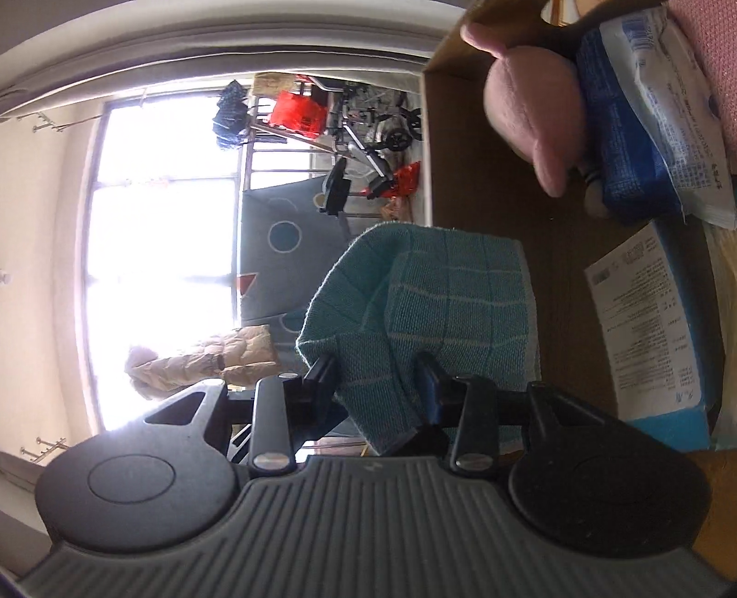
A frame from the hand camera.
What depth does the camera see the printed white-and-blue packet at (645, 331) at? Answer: 16 centimetres
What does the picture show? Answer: A black gripper holds a folded teal cloth beside a cardboard box containing a pink plush toy and some packages, with a bright window in the background.
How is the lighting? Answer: Overexposed window, dimmer box interior
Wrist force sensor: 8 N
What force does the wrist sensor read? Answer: The wrist force sensor reads 8 N.
